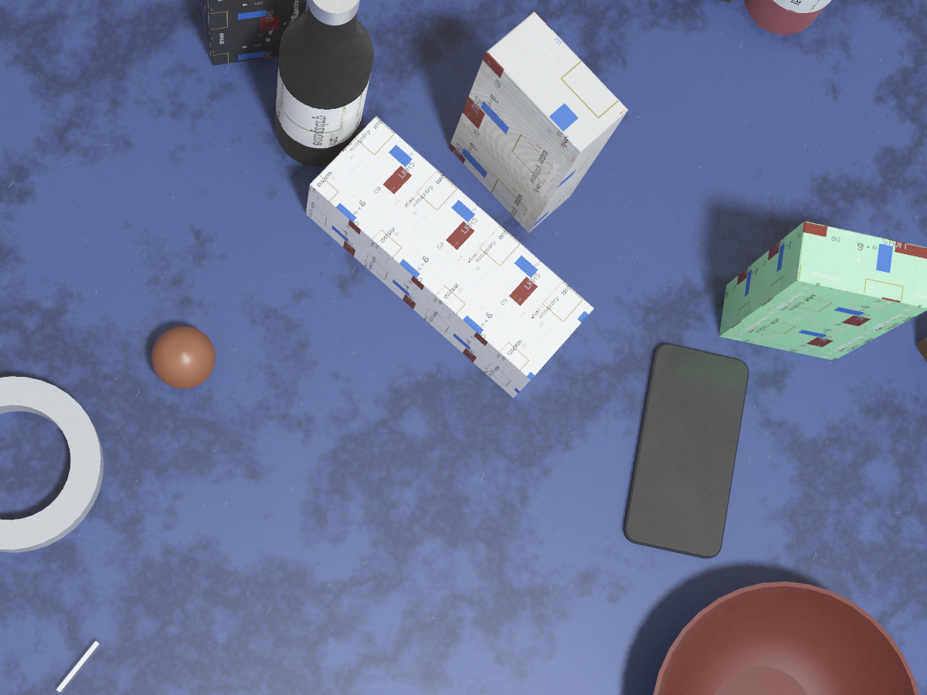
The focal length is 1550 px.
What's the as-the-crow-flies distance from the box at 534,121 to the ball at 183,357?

approximately 28.0 cm

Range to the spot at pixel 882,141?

approximately 118.2 cm

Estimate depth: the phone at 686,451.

approximately 110.1 cm

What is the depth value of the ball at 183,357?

approximately 103.1 cm

